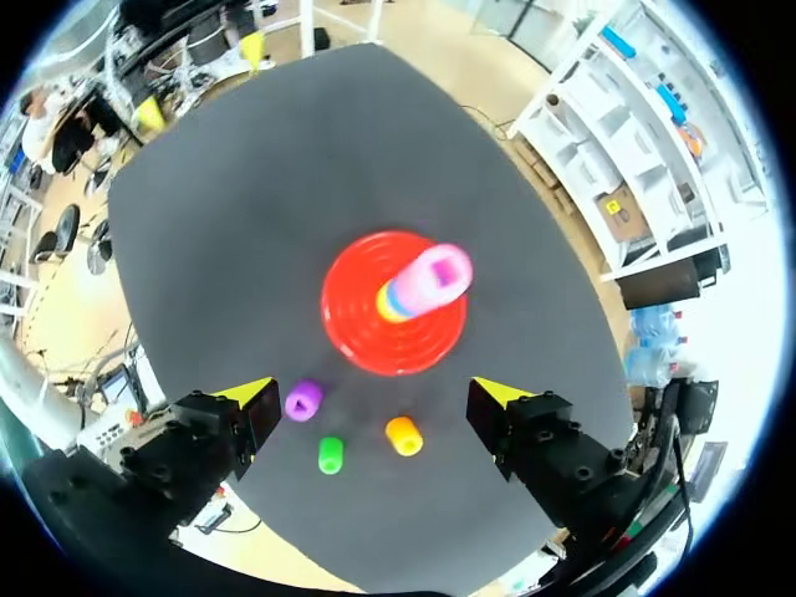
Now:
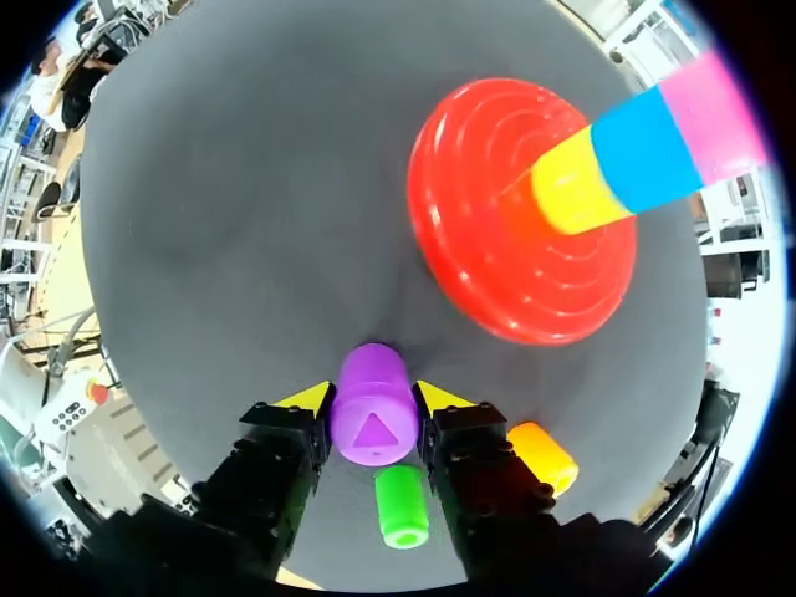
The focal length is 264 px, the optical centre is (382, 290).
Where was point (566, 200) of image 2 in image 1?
[389, 311]
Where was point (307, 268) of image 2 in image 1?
[283, 344]
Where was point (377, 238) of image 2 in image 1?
[312, 330]
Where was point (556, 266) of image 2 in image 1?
[393, 338]
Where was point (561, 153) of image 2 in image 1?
[385, 290]
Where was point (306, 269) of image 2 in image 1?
[283, 344]
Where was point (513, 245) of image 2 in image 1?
[368, 332]
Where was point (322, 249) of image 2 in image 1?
[289, 335]
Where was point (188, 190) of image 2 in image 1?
[218, 302]
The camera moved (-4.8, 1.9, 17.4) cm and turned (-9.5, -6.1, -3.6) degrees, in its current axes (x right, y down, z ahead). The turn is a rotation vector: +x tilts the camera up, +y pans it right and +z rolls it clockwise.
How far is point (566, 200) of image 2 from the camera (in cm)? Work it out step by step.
Match in image 1: (389, 311)
Lens distortion: too large to triangulate
Depth by eye: about 9.3 cm
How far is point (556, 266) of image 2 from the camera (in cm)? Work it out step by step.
Match in image 1: (393, 338)
Lens distortion: too large to triangulate
Depth by eye: about 11.2 cm
